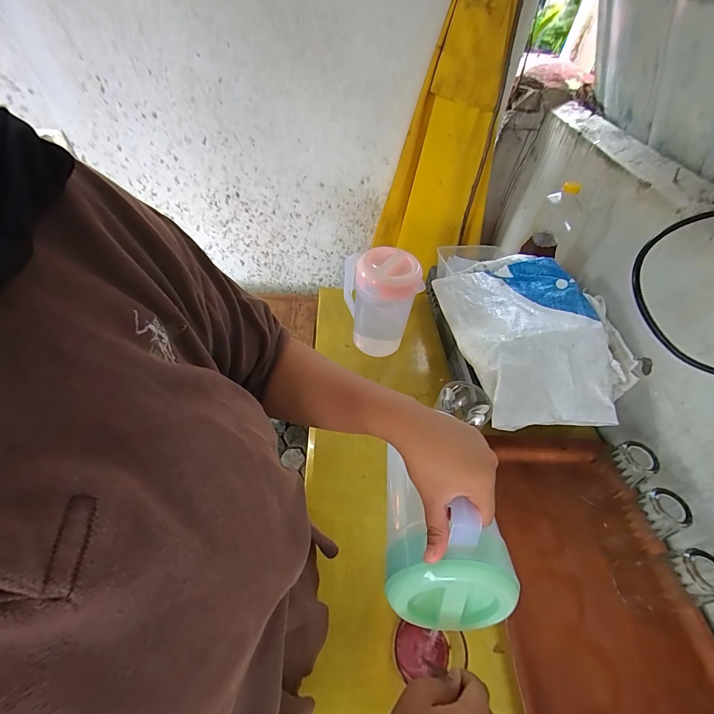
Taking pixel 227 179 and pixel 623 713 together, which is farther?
pixel 227 179

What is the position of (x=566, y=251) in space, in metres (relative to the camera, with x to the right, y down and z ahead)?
(0.520, -0.262, 0.857)

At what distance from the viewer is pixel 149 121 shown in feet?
3.086

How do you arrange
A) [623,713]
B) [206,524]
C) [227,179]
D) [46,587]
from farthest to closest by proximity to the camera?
[227,179], [623,713], [206,524], [46,587]

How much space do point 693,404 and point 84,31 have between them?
143.3 centimetres

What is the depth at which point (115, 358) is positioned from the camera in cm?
17.2

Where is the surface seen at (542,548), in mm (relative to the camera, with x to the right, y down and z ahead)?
(302, 312, 562)

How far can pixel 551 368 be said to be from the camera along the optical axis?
61.8 centimetres

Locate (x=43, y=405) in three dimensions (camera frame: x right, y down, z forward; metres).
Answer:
(-0.130, 0.020, 0.143)

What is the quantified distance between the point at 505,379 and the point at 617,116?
734 mm

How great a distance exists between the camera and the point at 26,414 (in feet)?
0.453

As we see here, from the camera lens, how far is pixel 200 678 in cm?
16.1

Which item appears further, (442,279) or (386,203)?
(386,203)

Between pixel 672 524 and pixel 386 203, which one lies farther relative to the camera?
pixel 386 203

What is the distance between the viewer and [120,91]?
2.907 feet

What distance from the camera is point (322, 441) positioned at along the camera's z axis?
26.01 inches

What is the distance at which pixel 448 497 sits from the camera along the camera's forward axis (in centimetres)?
31.1

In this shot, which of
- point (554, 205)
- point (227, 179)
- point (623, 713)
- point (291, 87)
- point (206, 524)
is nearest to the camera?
point (206, 524)

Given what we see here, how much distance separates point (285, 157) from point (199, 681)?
1.144 m

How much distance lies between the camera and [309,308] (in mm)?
1287

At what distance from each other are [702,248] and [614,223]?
0.688 feet

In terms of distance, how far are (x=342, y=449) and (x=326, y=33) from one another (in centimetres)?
90.3

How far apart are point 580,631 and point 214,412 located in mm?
614
